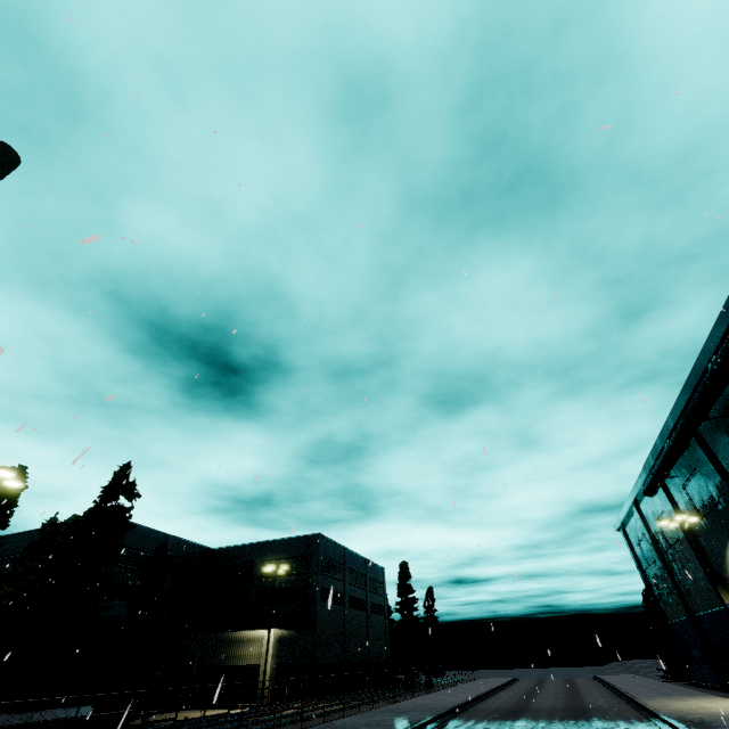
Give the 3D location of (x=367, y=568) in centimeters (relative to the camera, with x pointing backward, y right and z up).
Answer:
(-5609, 44, -3147)

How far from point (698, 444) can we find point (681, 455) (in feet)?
5.80

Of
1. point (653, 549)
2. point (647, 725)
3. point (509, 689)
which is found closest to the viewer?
point (647, 725)

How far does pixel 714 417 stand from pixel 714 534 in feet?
36.6

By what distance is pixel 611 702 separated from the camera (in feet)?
88.1

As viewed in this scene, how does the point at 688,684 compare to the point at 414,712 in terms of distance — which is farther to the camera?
the point at 688,684

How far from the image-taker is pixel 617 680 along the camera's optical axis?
43.4 metres

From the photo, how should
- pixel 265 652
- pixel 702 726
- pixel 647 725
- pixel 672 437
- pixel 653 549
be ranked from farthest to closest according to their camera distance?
pixel 653 549 → pixel 265 652 → pixel 672 437 → pixel 647 725 → pixel 702 726

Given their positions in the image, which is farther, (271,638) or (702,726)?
(271,638)

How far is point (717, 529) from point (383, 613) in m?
47.8

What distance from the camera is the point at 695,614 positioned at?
33.6 metres

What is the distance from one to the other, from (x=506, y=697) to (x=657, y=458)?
25156 millimetres

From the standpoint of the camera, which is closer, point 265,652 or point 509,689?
point 265,652

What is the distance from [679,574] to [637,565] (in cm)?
1197

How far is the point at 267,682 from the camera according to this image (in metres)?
30.6

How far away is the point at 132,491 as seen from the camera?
1017 inches

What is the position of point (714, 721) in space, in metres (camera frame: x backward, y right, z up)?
(-16.31, 15.68, -15.98)

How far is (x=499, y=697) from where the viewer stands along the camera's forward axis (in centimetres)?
3300

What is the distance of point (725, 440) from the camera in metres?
22.6

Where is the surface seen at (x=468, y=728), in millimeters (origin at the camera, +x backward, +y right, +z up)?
(-18859, 5393, -18830)

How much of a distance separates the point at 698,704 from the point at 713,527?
11.1m

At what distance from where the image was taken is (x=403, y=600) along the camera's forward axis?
7369 cm

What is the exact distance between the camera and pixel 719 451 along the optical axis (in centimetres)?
2348
